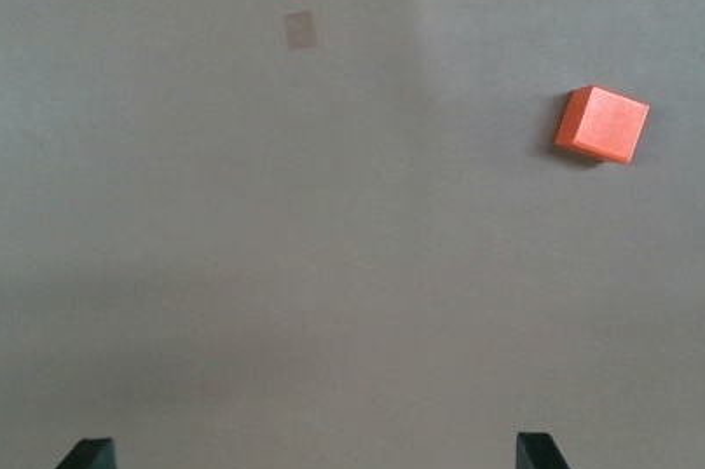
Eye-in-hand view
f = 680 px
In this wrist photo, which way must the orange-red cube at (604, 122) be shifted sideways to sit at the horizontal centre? left
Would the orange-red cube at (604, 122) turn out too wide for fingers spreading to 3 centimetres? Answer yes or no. Yes.
